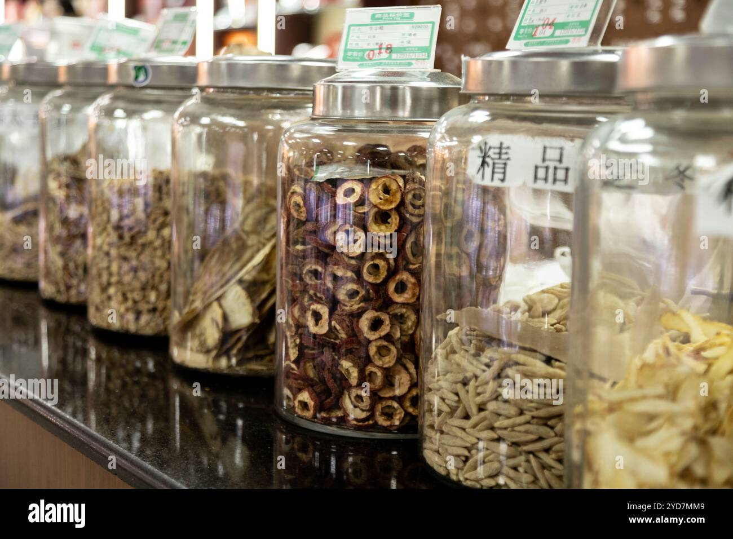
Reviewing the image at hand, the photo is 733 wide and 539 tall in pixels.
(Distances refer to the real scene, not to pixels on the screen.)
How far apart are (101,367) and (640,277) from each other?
2.65 feet

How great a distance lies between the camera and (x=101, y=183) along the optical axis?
1343mm

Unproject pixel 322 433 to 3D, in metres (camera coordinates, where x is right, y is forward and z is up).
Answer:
(-0.04, 0.94, -0.16)

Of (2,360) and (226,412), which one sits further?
(2,360)

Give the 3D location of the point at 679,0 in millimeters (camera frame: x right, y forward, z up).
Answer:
(821, 2449, 705)

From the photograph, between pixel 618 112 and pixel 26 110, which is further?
pixel 26 110

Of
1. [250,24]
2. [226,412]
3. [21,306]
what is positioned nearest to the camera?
[226,412]

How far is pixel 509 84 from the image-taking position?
73cm

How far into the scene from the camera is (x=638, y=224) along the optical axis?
23.8 inches

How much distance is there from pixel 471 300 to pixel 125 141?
727 millimetres

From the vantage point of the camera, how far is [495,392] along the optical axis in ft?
2.45

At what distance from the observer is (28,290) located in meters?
1.71

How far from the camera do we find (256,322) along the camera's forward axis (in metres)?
1.08

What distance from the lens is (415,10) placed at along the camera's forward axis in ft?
3.01

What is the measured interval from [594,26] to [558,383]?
28cm

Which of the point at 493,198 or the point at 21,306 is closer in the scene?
the point at 493,198

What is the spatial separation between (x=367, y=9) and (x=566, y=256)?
0.37 metres

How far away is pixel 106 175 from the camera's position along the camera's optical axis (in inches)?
52.6

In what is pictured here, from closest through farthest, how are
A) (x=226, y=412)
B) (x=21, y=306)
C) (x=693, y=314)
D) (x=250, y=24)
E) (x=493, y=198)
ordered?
(x=693, y=314), (x=493, y=198), (x=226, y=412), (x=21, y=306), (x=250, y=24)

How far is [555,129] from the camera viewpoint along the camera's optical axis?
2.36 feet

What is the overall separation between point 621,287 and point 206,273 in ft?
2.01

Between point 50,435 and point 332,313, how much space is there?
14.4 inches

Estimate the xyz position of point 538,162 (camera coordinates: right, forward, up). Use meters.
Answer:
(0.13, 0.72, 0.08)
